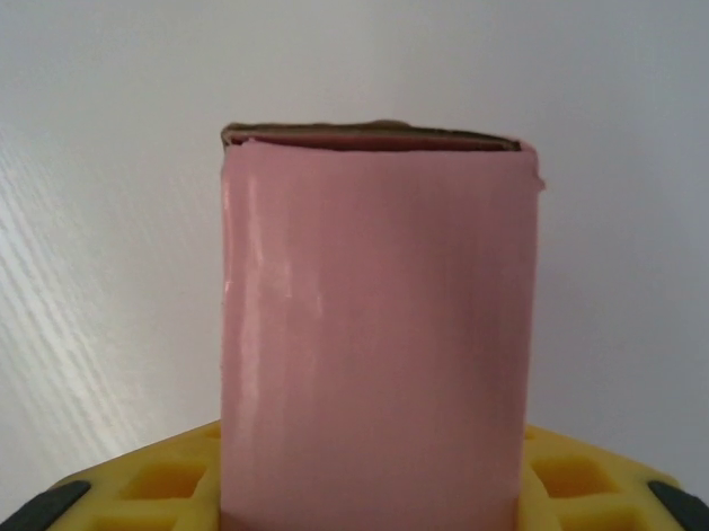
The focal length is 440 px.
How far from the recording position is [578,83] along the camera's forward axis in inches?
8.18

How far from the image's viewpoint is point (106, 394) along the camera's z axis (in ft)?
0.55

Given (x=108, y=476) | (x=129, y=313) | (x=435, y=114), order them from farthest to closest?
(x=435, y=114), (x=129, y=313), (x=108, y=476)

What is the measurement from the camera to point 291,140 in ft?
0.19

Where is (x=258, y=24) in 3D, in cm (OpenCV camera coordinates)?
(-3.9, -9.9, 18.0)

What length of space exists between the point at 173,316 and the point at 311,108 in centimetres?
10.1

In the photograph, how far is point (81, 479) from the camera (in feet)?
0.21

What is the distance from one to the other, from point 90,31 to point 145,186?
0.199ft

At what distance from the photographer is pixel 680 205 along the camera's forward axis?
220mm

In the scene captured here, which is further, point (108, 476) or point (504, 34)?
point (504, 34)

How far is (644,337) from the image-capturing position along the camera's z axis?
218 mm

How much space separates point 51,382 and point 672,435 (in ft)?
0.94

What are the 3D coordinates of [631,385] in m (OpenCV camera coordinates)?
(0.139, 0.060, 0.218)

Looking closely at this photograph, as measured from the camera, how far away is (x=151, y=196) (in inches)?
6.63

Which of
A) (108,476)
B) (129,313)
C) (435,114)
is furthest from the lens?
(435,114)

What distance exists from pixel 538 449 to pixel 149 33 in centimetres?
18.9

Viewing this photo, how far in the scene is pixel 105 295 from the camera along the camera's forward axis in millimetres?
166

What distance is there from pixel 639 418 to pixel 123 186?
26.1cm

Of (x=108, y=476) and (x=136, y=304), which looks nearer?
(x=108, y=476)

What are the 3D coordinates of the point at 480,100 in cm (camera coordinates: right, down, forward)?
(5.8, -7.5, 19.9)

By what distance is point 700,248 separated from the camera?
0.730ft

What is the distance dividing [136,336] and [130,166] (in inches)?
2.55

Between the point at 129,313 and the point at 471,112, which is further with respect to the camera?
the point at 471,112
